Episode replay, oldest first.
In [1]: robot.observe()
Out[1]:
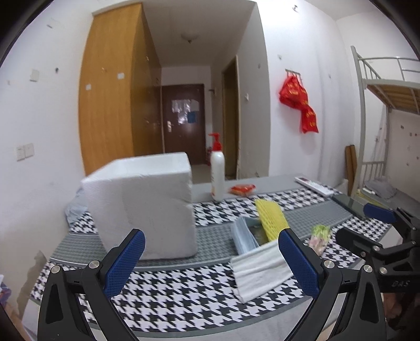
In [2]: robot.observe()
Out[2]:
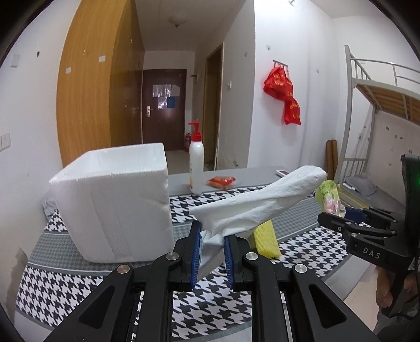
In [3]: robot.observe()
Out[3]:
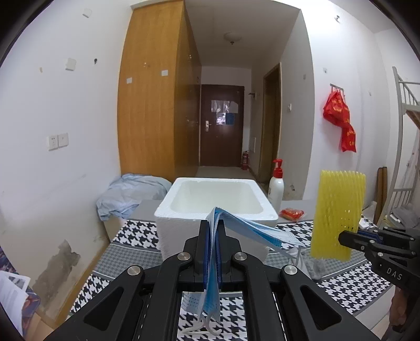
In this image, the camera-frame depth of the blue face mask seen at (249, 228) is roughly twelve centimetres.
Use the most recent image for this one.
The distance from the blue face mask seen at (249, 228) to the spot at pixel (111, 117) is one hundred fifty-seven centimetres.
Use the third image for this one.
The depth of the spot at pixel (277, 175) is forty-three centimetres.
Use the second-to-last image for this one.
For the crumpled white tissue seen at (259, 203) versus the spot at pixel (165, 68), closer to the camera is the crumpled white tissue seen at (259, 203).
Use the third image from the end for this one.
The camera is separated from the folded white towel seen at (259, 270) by twenty-one centimetres.
